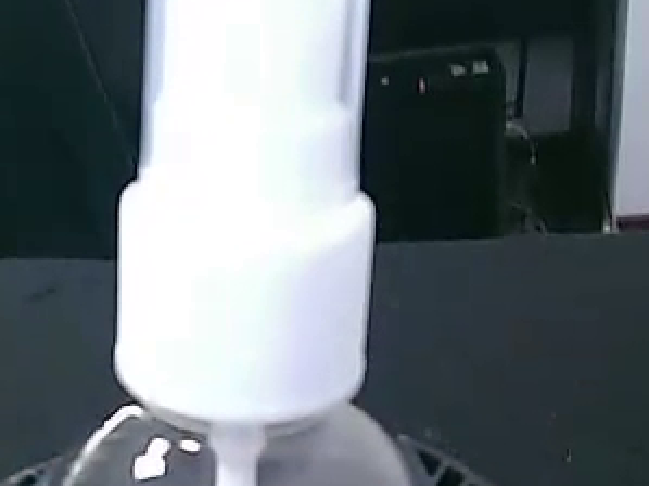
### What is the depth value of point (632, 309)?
29.1 centimeters.

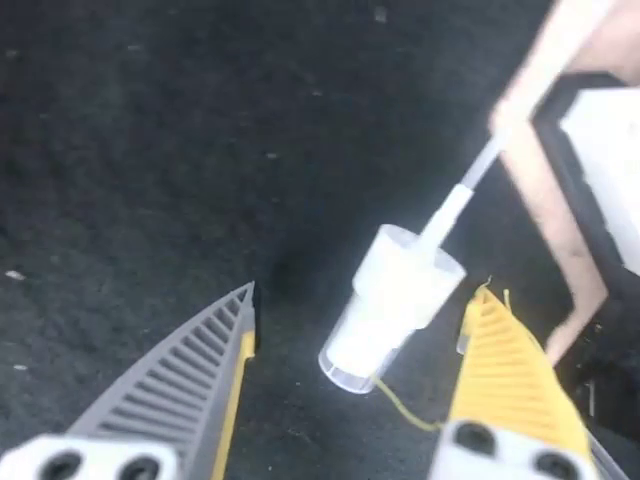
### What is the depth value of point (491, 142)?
12.1 centimeters.

